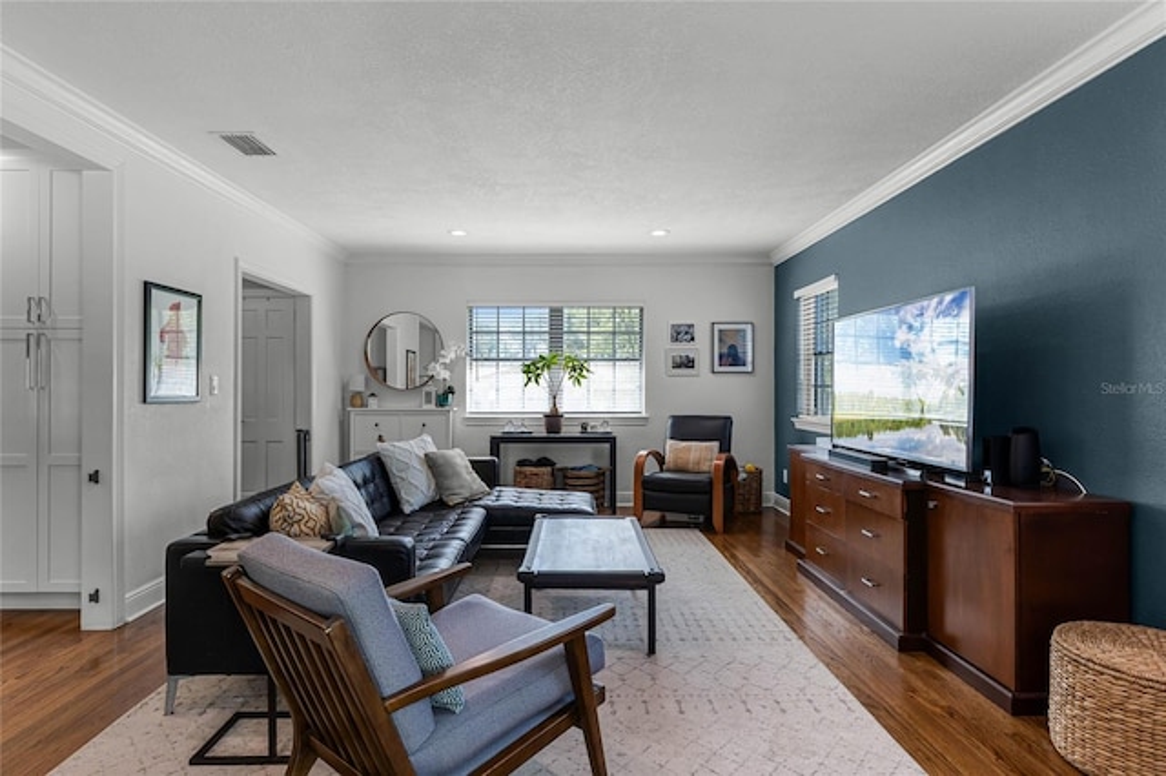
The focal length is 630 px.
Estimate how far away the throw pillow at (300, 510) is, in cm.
266.6
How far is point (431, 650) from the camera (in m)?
1.549
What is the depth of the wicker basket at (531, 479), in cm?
617.2
